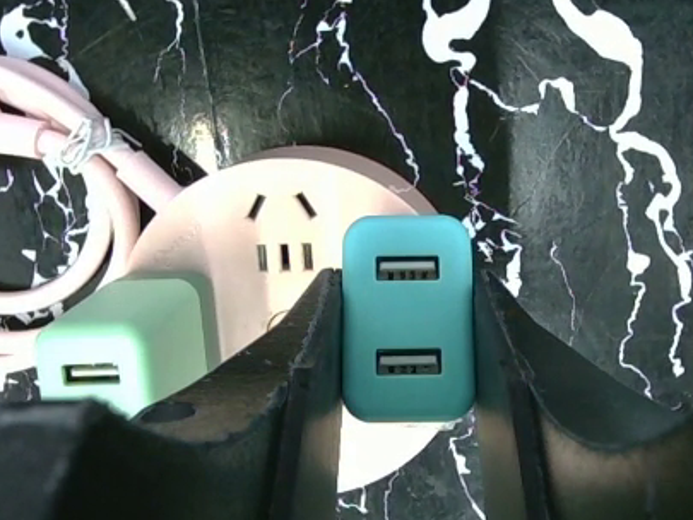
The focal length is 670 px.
Query: Along whichever side is longest, how long is the light teal charger plug seen at (408, 348)? In centimetres, please. Answer in JSON.
Result: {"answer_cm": 3.9}
Query: Planning a pinch grasp on the light teal charger plug seen at (408, 348): how wide is it? In centimetres, please. Answer in JSON.
Result: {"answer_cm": 2.4}
Query: What's the range from the camera to the small port seen at (389, 267)? In centimetres, please. Answer in JSON.
Result: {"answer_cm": 13.2}
